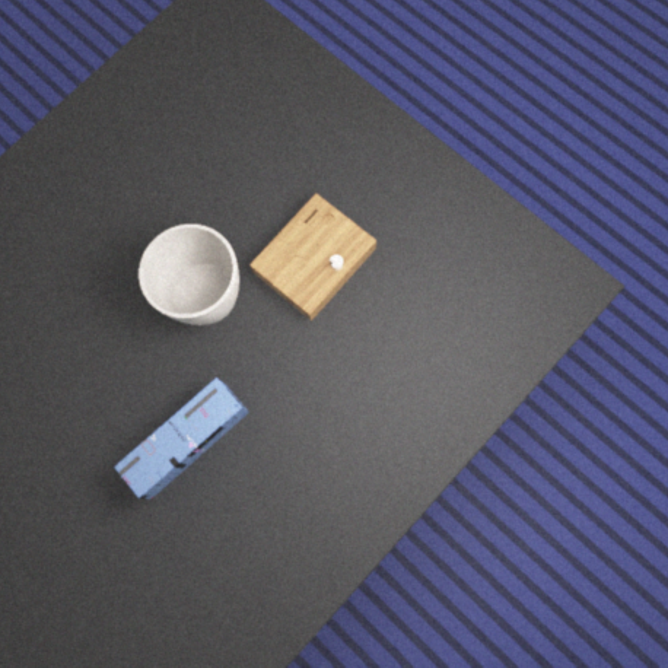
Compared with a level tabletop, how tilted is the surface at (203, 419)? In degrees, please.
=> 0
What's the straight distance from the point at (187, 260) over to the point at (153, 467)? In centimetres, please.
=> 33.0
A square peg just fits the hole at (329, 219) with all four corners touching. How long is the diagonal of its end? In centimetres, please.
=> 1.9
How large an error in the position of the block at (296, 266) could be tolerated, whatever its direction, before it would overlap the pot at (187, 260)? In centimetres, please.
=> 2.4
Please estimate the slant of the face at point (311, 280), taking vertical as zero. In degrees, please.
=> 90
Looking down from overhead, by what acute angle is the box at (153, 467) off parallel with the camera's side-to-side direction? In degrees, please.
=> 42
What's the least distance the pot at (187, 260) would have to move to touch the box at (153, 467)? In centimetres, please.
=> 8.6
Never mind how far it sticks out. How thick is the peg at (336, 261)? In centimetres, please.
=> 2.0
